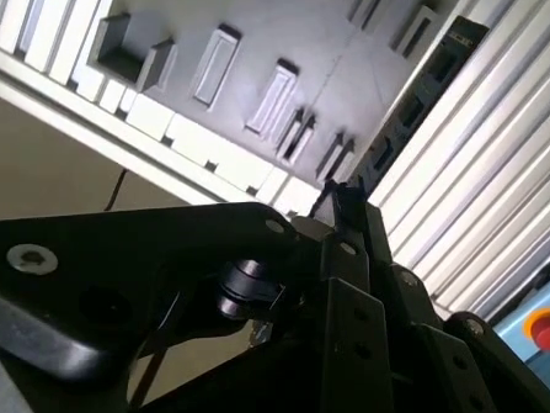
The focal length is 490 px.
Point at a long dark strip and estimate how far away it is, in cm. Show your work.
Location: (427, 89)
Opposite edges: (358, 184), (473, 23)
Span in pixels = √((473 - 358)² + (184 - 23)²) = 198 px
Physical span ≈ 6.0 cm
Depth = focal length × physical span / span in pixels = 490 × 6.0 / 198 = 14.8 cm
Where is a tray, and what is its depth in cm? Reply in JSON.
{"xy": [298, 9], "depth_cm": 33.7}
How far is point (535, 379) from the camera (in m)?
0.10
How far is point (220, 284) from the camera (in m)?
0.10
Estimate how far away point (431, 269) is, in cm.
45.1
